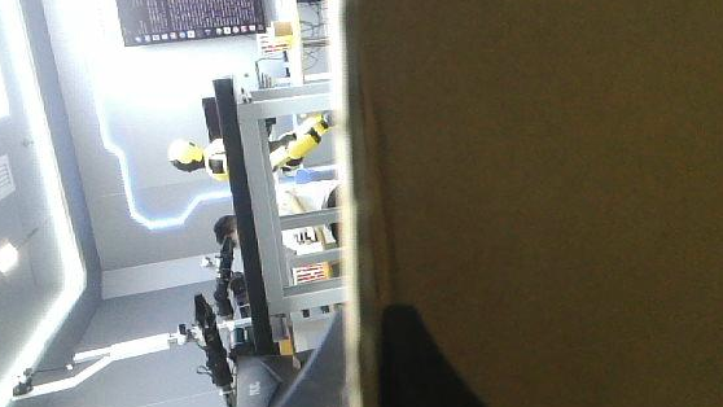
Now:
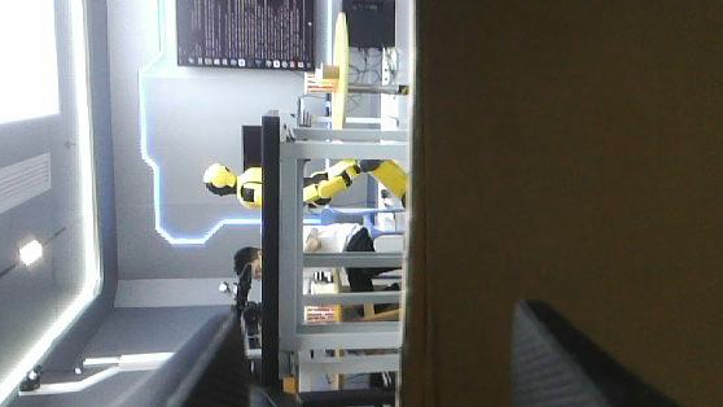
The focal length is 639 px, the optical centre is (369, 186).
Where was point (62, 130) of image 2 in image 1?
[16, 129]
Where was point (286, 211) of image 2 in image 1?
[255, 175]
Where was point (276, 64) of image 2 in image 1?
[227, 30]
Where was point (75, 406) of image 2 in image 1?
[78, 402]
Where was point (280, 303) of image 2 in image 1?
[263, 268]
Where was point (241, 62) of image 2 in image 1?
[190, 34]
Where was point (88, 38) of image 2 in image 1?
[27, 29]
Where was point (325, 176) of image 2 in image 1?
[293, 137]
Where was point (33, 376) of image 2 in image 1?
[23, 380]
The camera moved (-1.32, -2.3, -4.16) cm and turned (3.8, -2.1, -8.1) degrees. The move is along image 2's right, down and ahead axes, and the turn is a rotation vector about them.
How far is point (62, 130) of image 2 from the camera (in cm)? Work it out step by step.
Match in image 1: (16, 129)
Lens distortion: small
With the camera's turn undone = (16, 129) rotated by (-3.8, 2.1, 8.1) degrees = (56, 126)
Shift in x = 56 − 62 = -6 px, too small to triangulate
Depth by eye ≈ 407.1 cm
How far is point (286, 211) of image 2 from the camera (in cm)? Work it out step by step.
Match in image 1: (255, 175)
Lens distortion: small
With the camera's turn undone = (255, 175) rotated by (-3.8, 2.1, 8.1) degrees = (279, 203)
Shift in y = 203 − 211 = -8 px, too small to triangulate
Depth by eye ≈ 154.3 cm
